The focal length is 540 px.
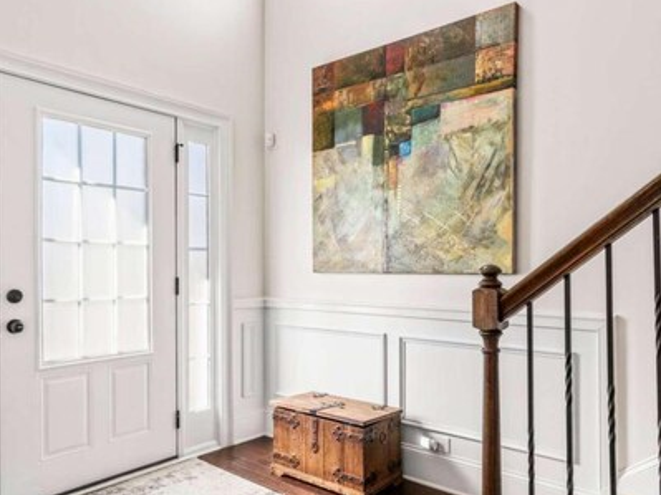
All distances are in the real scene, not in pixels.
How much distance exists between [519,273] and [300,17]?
2227 mm

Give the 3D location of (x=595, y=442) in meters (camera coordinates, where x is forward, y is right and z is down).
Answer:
(2.32, 1.18, 0.87)

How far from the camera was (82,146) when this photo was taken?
2.95m

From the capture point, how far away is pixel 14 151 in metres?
2.68

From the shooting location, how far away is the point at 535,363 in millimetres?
2516

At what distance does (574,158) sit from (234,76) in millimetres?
2243

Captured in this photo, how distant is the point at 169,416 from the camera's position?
127 inches

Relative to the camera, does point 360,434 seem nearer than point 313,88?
Yes

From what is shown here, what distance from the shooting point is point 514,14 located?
2617mm

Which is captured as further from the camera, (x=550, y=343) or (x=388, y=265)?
(x=388, y=265)

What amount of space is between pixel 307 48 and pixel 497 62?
138 centimetres

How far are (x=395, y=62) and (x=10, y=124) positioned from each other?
78.6 inches

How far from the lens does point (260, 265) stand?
3.78 meters

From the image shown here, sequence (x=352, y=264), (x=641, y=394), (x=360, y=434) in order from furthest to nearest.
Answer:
(x=352, y=264) > (x=360, y=434) > (x=641, y=394)

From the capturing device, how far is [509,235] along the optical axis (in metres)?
2.59

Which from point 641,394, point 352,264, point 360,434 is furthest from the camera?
point 352,264

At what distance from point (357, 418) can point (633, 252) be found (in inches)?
59.8

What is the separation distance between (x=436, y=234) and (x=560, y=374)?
929 mm

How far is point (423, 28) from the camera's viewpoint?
2988 mm

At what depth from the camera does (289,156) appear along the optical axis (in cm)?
366

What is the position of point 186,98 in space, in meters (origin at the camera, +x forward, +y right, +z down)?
(3.39, -0.88, -0.91)

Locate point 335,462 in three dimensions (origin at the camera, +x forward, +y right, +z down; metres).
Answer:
(2.73, 0.03, 1.13)

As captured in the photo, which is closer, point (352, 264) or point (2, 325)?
point (2, 325)
